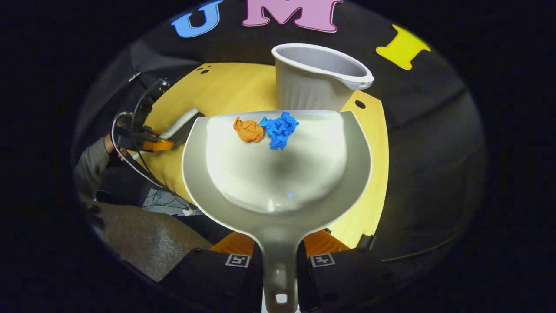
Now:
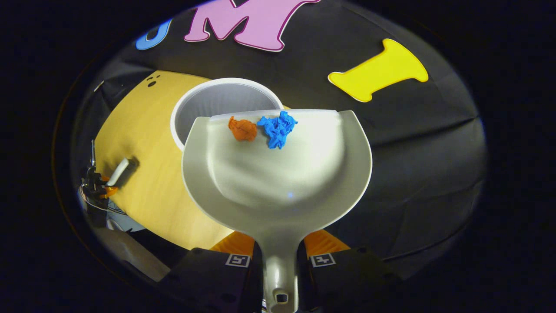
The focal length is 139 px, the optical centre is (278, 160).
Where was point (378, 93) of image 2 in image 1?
[412, 61]
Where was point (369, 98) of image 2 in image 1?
[410, 66]
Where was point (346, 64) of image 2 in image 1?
[385, 40]
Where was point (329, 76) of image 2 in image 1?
[377, 50]
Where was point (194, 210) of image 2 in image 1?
hidden
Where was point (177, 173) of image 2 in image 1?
hidden
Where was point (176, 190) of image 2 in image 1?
hidden
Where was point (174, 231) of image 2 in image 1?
hidden
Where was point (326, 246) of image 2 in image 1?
on the gripper
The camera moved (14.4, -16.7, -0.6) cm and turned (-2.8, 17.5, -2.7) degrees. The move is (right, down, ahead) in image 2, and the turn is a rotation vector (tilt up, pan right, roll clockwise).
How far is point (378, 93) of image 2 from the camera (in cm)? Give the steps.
Match in image 1: (412, 61)
Lens distortion: too large to triangulate
Depth ≈ 27.3 cm
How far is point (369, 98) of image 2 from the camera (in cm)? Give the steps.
Match in image 1: (410, 66)
Lens distortion: too large to triangulate
Depth ≈ 30.8 cm
